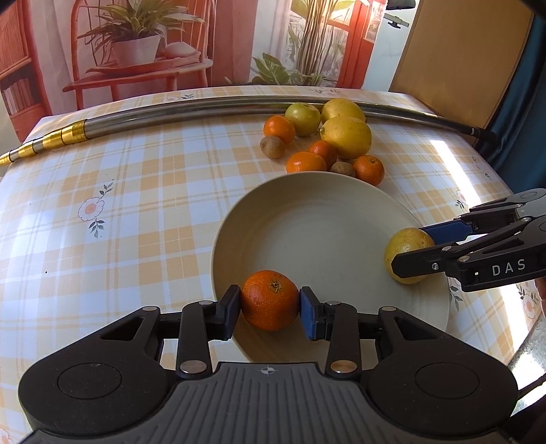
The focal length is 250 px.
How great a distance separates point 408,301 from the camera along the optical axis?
178mm

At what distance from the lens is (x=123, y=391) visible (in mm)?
45

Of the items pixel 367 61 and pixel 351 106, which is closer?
pixel 351 106

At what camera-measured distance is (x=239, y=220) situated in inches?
7.48

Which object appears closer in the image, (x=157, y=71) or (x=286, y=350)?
(x=286, y=350)

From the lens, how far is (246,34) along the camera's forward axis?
0.532 m

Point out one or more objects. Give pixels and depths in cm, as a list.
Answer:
- mandarin [270,300]: 12.3 cm
- cream plate [327,218]: 22.1 cm
- telescopic metal pole [204,111]: 29.9 cm
- greenish apple [303,119]: 28.6 cm
- checked tablecloth [143,191]: 22.5 cm

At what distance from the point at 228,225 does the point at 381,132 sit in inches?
12.09

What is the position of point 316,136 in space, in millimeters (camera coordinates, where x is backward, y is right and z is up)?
(-313, 62, 122)

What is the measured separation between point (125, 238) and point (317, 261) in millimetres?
160

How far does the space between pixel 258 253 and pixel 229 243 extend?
25 millimetres

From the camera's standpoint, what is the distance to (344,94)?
1.433 feet

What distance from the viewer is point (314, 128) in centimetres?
29.5

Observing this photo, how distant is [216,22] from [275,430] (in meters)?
0.735

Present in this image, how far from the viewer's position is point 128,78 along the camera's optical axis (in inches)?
21.23

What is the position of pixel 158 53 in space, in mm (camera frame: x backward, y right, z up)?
(-510, -292, 466)

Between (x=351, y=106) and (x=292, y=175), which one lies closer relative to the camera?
(x=292, y=175)

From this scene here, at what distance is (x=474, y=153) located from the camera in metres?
0.394
